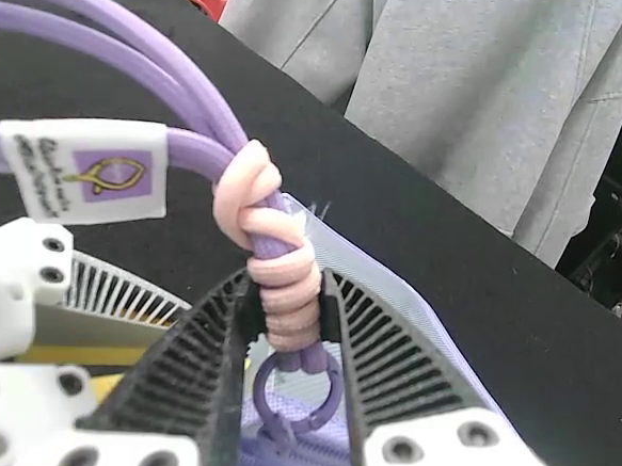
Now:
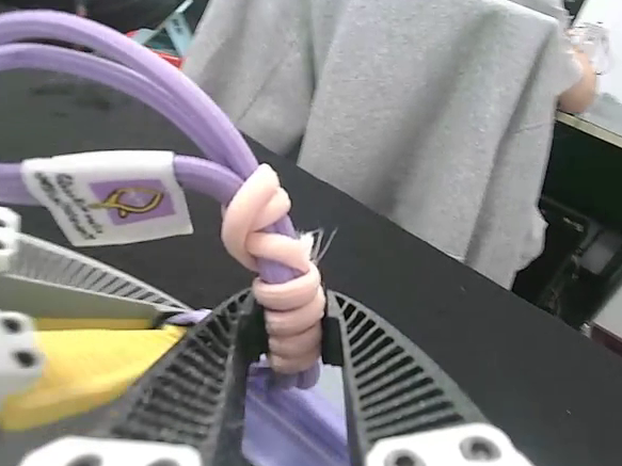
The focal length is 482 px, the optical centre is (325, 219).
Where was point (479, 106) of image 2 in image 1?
[554, 69]
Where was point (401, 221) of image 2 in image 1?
[449, 187]
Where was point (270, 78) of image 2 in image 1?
[323, 19]
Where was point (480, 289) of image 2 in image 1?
[540, 276]
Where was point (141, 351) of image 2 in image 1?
hidden
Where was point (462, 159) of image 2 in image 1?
[525, 126]
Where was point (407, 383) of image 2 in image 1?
on the gripper
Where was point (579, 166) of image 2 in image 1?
out of view
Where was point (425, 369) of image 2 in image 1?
on the gripper
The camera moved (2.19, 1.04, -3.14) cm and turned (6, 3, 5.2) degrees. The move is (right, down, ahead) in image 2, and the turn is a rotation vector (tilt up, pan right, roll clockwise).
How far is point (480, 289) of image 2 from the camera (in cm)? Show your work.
Match in image 1: (540, 276)
Lens distortion: small
Without the rotation = (540, 276) rotated by (-6, -3, -5.2) degrees = (520, 307)
Shift in x = 520 - 480 = 40 px
Pixels from centre = 520 - 325 = 195 px
Depth = (focal length · move right - pixels from centre · move ahead) / shift = (482 · 2.19 - 195 · (-3.14)) / 40 = (1055.58 - (-612.3)) / 40 = 1667.88 / 40 = 41.7 cm
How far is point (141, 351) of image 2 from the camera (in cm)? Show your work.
Match in image 1: hidden, so can't triangulate
Depth ≈ 13.6 cm
